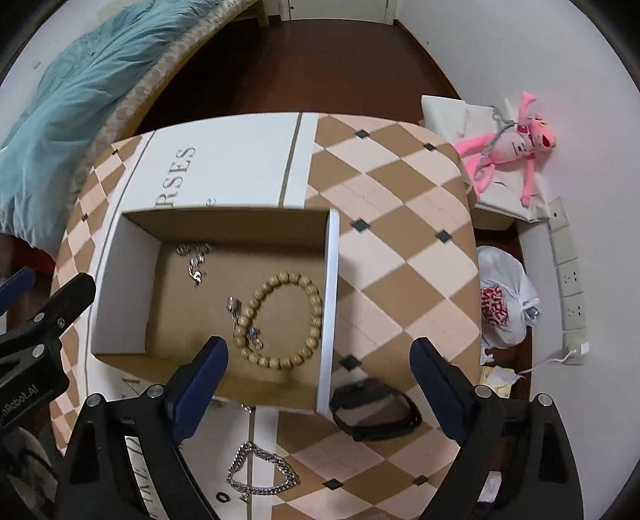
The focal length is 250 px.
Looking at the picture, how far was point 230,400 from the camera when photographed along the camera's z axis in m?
0.12

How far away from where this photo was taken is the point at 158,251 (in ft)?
0.69

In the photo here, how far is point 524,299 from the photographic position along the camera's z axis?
46.4 centimetres

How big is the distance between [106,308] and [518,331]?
78.7cm

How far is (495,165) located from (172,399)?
0.83m

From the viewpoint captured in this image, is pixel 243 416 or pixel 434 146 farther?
pixel 434 146

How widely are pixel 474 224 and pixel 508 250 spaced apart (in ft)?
0.61

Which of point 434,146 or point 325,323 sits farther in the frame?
point 434,146

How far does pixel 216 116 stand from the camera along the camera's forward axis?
0.86 meters

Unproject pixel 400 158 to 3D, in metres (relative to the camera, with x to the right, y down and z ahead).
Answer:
(0.091, -0.126, 0.243)

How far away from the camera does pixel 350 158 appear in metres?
0.24

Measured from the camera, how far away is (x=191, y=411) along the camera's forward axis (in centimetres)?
7.0

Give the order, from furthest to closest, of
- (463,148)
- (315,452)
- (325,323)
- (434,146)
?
(463,148)
(434,146)
(315,452)
(325,323)

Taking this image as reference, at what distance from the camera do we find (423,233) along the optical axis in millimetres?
219

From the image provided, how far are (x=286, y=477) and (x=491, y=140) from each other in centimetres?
83.3

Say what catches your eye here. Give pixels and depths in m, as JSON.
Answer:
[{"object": "box", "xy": [120, 248], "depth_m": 0.156}]

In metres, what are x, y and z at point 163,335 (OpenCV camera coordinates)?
(-0.146, 0.060, 0.195)

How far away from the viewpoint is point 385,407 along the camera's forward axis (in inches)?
7.10
